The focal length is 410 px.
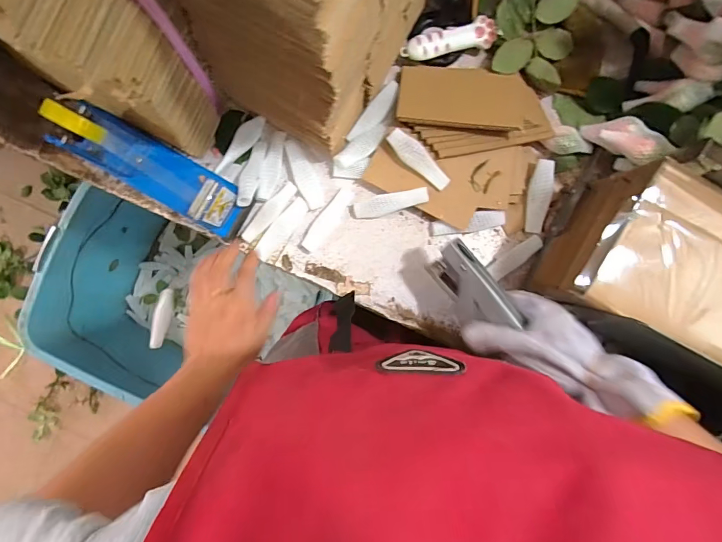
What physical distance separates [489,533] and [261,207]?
1.367 ft

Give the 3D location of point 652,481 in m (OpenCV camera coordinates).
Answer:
(0.110, 0.080, 0.158)

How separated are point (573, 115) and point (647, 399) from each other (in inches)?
13.69

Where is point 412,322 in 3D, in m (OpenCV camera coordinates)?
(0.063, 0.064, 0.505)

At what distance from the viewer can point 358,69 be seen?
1.231ft

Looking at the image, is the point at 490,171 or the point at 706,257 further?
the point at 490,171

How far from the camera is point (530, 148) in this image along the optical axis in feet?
1.66

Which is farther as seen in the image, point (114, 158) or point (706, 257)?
point (114, 158)

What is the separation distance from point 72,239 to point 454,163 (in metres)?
0.95

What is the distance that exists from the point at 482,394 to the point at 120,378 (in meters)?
1.05

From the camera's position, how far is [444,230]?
503mm

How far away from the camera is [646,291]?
1.196ft

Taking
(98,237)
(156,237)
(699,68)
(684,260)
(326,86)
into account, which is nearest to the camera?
(326,86)

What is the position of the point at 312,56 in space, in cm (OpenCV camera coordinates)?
(-3.5, -15.4, 29.2)

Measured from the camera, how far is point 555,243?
482 mm

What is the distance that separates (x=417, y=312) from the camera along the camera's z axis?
1.665ft

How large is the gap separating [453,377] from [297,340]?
0.40 m

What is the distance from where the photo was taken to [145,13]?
0.30 m

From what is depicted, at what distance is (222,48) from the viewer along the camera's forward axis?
0.35 meters

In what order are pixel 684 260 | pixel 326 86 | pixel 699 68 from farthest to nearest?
pixel 699 68 → pixel 684 260 → pixel 326 86

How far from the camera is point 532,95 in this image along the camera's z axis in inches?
19.37

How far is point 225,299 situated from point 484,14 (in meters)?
0.44
